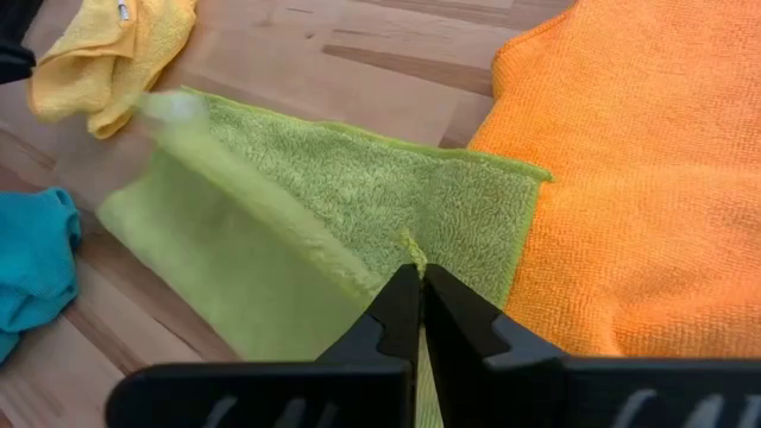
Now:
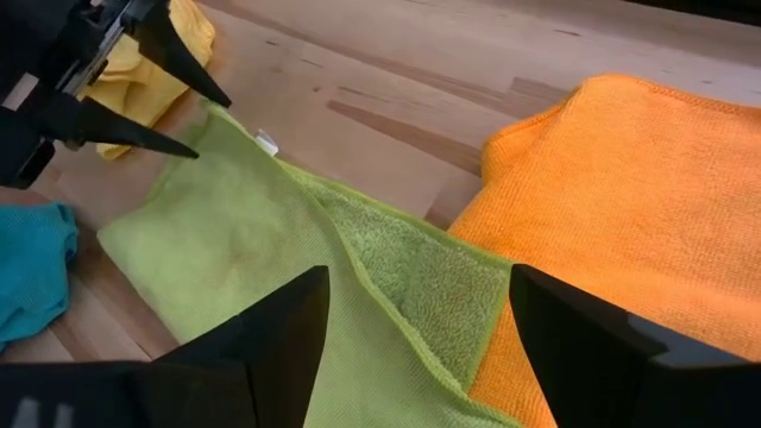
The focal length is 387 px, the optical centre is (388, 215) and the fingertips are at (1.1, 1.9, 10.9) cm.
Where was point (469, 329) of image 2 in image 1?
[499, 243]
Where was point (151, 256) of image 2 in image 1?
[149, 225]
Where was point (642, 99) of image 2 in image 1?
out of view
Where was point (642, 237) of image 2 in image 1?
[674, 129]
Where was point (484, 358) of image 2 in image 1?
[517, 272]
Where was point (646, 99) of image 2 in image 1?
out of view
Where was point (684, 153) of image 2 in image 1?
[711, 37]
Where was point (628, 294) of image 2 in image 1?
[665, 188]
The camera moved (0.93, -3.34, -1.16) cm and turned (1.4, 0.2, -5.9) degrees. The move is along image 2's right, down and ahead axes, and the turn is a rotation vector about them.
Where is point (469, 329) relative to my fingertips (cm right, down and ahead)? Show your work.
Same point in image 1: (499, 243)
Lens distortion: small
Corrected for the turn = (499, 243) rotated by (-1.4, -0.2, 5.9) degrees = (494, 264)
Shift in y = 264 - 329 = -65 px
Pixels from centre = 264 - 215 = 49 px
Depth = (focal length · move down - pixels from centre · move ahead) / shift = (387 · (-3.34) - 49 · (-1.16)) / (-65) = (-1292.58 - (-56.84)) / (-65) = -1235.74 / (-65) = 19.0 cm
Right of the camera = (x - centre x) · depth / focal length = (469 - 388) · 19.0 / 387 = 4.0 cm
Down from the camera = (y - centre y) · depth / focal length = (329 - 215) · 19.0 / 387 = 5.6 cm
Offset = (right, down, depth) - fingertips = (4.0, 5.6, 19.0) - (1.1, 1.9, 10.9) = (2.9, 3.7, 8.1) cm
Would the fingertips close on that exact spot? no
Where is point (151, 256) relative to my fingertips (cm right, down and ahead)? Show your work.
Same point in image 1: (149, 225)
Lens distortion: small
Corrected for the turn = (149, 225) rotated by (-1.4, -0.2, 5.9) degrees = (147, 210)
Shift in y = 210 - 256 = -46 px
Pixels from centre = 210 - 215 = -5 px
Depth = (focal length · move down - pixels from centre · move ahead) / shift = (387 · (-3.34) - (-5) · (-1.16)) / (-46) = (-1292.58 - 5.8) / (-46) = -1298.38 / (-46) = 28.2 cm
Right of the camera ≈ -17.4 cm
Down from the camera ≈ 3.0 cm
Offset = (right, down, depth) - fingertips = (-17.4, 3.0, 28.2) - (1.1, 1.9, 10.9) = (-18.5, 1.1, 17.3) cm
Would the fingertips close on that exact spot? no
